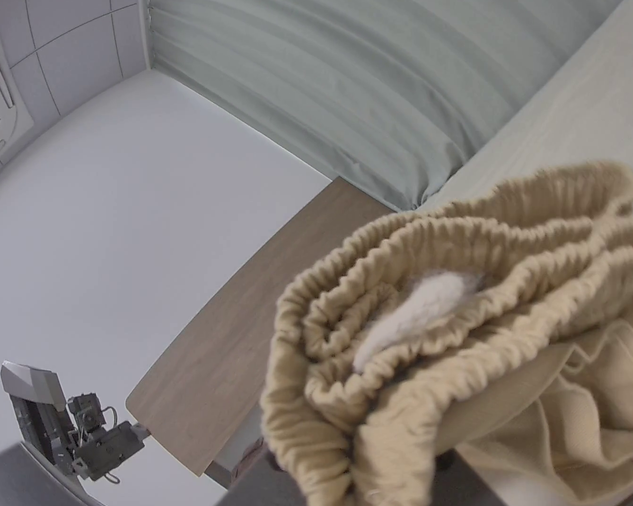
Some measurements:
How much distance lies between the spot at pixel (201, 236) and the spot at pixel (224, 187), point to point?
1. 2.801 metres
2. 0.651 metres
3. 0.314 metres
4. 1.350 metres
3

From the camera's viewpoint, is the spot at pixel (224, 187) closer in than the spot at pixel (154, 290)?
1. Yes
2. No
2

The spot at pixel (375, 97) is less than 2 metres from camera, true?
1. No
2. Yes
2

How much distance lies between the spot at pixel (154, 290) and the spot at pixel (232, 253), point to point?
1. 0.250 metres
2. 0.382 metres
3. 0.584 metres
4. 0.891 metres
2

